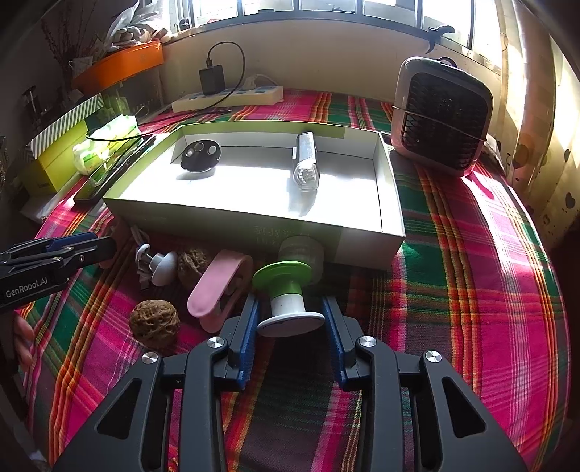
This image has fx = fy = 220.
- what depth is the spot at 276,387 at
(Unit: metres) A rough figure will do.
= 0.10
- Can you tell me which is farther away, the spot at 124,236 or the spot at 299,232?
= spot at 124,236
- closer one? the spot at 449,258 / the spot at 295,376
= spot at 295,376
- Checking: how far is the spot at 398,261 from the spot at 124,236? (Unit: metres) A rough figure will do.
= 0.23
